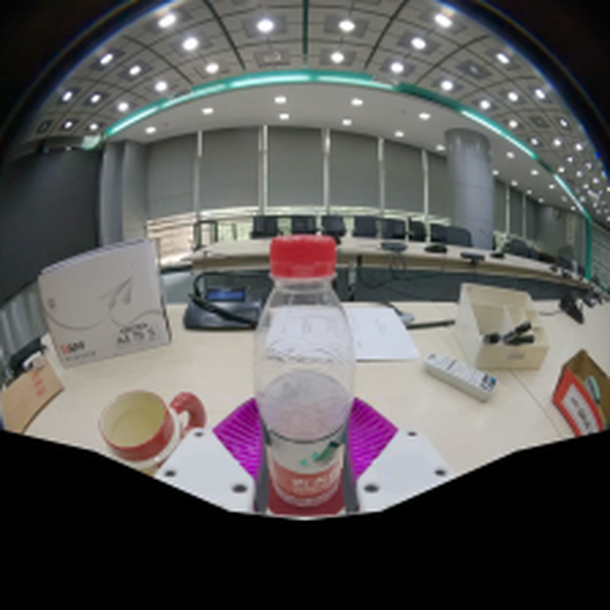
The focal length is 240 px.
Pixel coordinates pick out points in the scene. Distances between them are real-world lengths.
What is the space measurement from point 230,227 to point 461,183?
4.63 meters

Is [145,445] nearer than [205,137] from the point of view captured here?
Yes

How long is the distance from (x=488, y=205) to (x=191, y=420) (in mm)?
4700

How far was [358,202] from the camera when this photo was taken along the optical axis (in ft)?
16.32

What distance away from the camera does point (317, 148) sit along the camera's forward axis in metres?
4.37

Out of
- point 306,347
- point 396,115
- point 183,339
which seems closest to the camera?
point 306,347

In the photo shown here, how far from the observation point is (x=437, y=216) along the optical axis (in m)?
5.36

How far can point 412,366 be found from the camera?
1.241ft

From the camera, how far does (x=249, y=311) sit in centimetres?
52.9

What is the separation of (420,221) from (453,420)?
6082mm

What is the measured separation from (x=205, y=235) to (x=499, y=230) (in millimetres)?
8084

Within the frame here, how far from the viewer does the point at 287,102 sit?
2.83 m

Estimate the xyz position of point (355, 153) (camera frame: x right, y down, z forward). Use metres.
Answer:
(1.106, -3.395, 4.532)

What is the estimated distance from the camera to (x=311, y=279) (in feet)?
0.33

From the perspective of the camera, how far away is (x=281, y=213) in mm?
4796

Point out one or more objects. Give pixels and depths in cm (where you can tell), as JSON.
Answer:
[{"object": "white box", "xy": [505, 325], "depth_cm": 37.5}, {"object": "white remote", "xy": [458, 374], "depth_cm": 30.7}, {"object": "white card", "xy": [107, 303], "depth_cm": 33.7}, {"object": "clear plastic water bottle", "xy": [306, 368]}, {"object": "beige table", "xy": [219, 360], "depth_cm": 40.1}, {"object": "red cup", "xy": [140, 426], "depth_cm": 14.3}]

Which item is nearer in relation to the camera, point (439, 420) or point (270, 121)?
point (439, 420)

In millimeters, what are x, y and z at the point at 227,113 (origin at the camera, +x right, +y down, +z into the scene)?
(-1413, -3405, 2999)
